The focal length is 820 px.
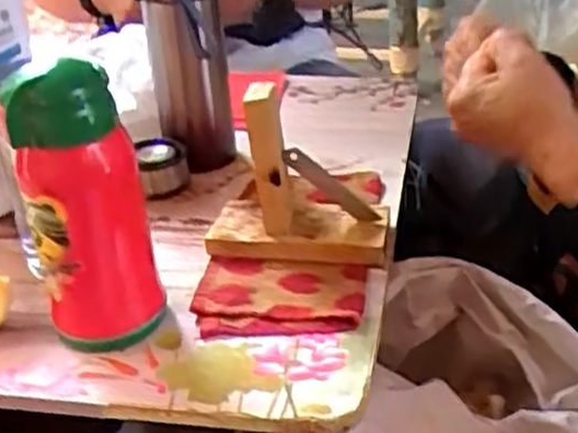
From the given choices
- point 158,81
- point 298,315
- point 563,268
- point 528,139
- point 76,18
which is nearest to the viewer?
point 528,139

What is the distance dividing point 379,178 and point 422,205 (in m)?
0.298

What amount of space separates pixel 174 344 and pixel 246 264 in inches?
3.86

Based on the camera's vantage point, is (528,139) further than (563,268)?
No

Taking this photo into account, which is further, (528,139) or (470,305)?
(470,305)

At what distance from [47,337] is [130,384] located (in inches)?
3.34

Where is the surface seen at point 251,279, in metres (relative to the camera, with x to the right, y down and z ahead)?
(-0.030, 0.050, 0.658)

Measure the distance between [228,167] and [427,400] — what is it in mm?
311

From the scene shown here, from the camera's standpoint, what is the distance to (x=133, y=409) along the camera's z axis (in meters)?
0.555

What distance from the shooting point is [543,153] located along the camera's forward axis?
0.547m

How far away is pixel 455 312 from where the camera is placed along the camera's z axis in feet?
2.794

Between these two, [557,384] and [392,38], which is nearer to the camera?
[557,384]

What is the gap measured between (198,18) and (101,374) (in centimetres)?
32.9

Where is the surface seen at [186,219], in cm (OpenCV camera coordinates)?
(-9.1, 0.2, 74.3)

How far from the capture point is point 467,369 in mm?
855

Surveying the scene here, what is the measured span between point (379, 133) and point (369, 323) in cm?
37.2

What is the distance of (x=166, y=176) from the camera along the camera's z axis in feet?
2.543

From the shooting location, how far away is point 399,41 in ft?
6.642

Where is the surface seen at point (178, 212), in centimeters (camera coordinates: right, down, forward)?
(-10.0, -0.4, 75.8)

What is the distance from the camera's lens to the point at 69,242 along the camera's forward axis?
55.6 centimetres

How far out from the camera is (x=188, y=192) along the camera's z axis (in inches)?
30.99

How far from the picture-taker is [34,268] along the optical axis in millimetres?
696

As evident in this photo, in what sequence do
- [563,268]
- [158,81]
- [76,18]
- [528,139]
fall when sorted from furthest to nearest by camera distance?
[76,18] → [563,268] → [158,81] → [528,139]
